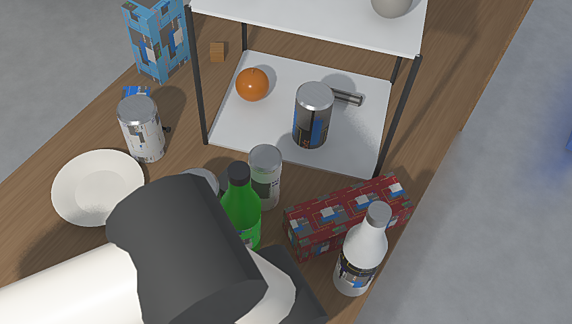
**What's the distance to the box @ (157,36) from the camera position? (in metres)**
0.955 m.

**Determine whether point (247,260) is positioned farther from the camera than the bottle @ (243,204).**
Nope.

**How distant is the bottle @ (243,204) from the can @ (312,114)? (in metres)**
0.241 m.

